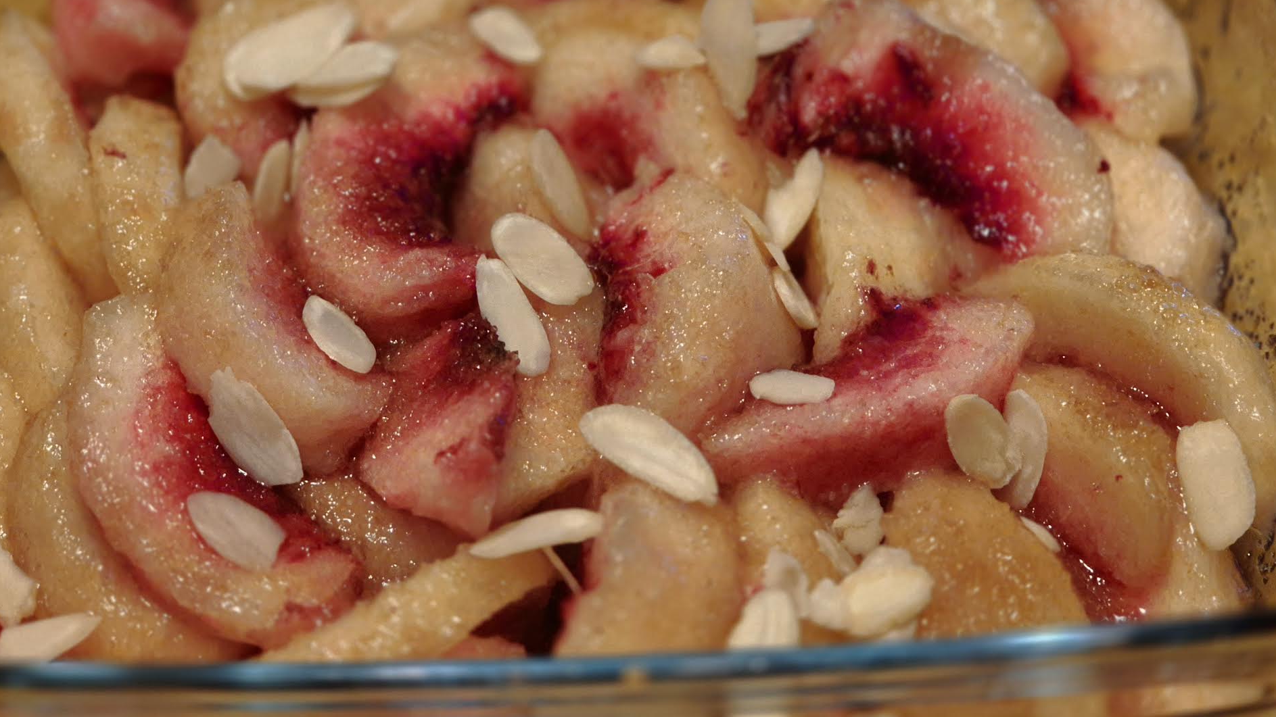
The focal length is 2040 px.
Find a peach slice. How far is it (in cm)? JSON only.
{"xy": [938, 2], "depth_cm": 30.9}
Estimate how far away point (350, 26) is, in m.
0.30
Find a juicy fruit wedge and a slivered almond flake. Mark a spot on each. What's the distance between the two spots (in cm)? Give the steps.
Juicy fruit wedge: at (940, 128), depth ≈ 29.0 cm
Slivered almond flake: at (650, 451), depth ≈ 25.7 cm
Offset in the image plane ≈ 5.9 cm
Depth offset = 29.0 − 25.7 = 3.3 cm
Straight-line distance = √(offset in the image plane² + depth offset²) = √(5.9² + 3.3²) = 6.8 cm
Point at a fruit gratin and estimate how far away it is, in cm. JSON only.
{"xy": [601, 259], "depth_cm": 27.8}
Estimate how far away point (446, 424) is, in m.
0.26
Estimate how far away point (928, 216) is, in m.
0.29
